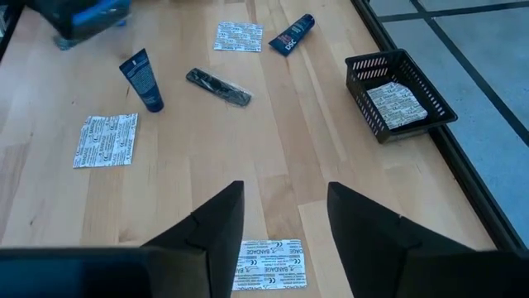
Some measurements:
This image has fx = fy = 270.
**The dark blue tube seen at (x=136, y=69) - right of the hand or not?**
Nope

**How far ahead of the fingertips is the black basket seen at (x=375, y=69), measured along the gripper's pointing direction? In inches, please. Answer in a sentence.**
Counting only the direction the gripper points, the black basket seen at (x=375, y=69) is ahead of the jaw tips by 15.4 in.

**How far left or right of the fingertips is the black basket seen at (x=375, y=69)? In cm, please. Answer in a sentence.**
Laterally, the black basket seen at (x=375, y=69) lies away from the gripper tips by 18.6 cm right.

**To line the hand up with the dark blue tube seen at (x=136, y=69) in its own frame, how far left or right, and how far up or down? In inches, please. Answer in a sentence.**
To line the gripper up with the dark blue tube seen at (x=136, y=69) in its own frame, it should move 7.3 in left and 1.0 in up.

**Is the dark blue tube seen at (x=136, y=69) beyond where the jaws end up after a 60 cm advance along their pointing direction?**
Nope

